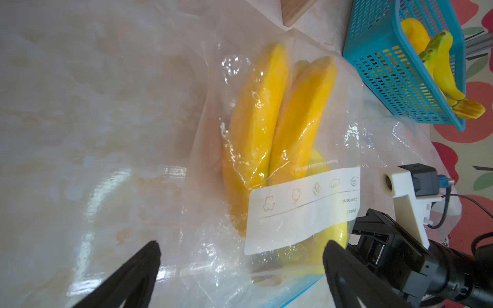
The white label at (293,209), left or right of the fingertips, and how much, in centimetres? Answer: Right 3.4 cm.
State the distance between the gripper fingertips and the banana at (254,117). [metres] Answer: 0.076 m.
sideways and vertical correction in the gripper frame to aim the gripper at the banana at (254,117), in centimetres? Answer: Right 0.7 cm, then up 5.4 cm.
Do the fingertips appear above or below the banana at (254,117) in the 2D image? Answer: Below.
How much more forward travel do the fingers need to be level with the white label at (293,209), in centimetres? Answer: 2.5 cm.
